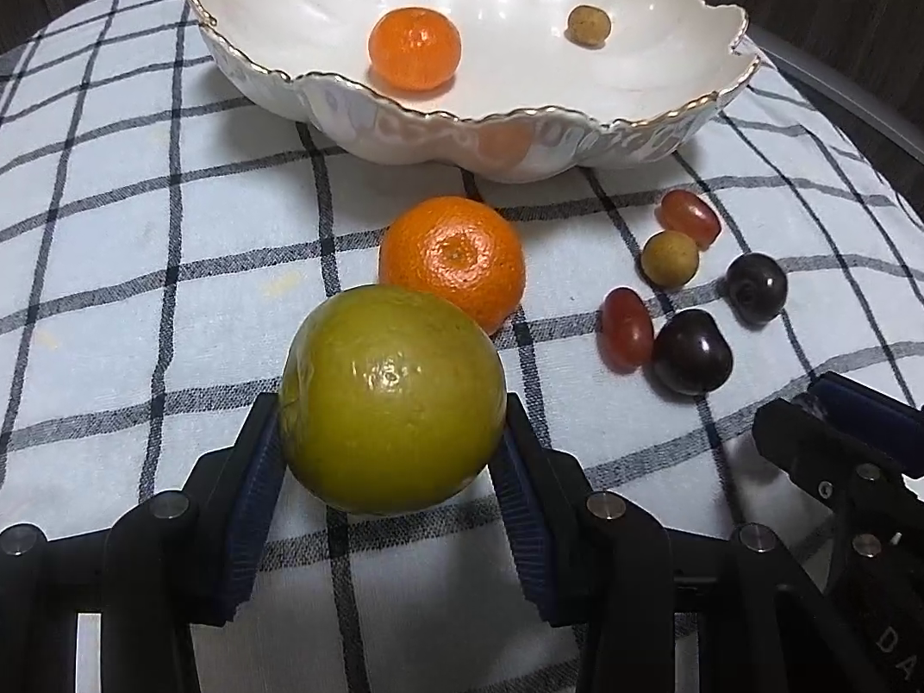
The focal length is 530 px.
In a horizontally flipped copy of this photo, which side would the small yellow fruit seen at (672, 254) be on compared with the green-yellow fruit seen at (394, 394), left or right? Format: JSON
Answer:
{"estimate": "left"}
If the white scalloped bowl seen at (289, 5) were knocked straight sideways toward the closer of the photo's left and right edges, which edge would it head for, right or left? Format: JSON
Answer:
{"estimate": "left"}
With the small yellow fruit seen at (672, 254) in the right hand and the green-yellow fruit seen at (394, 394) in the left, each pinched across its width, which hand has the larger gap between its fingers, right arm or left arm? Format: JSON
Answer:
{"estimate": "left arm"}
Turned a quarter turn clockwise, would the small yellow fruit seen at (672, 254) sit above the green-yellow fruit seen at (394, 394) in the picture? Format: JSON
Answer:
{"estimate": "no"}
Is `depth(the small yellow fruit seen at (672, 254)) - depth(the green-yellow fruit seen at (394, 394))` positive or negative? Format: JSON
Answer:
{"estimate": "positive"}
